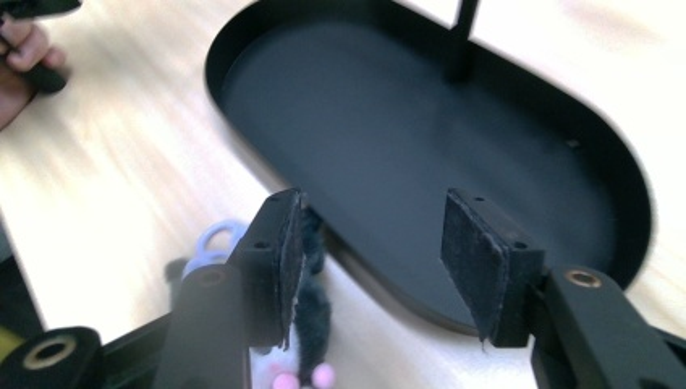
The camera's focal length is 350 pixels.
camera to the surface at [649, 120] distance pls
23.0 centimeters
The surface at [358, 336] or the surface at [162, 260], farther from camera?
the surface at [162, 260]
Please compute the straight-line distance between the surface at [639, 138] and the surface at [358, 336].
21.7 centimeters
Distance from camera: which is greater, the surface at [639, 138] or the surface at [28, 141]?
the surface at [28, 141]
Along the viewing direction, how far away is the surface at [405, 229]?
20.5 centimeters
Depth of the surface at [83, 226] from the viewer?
22.6 centimeters
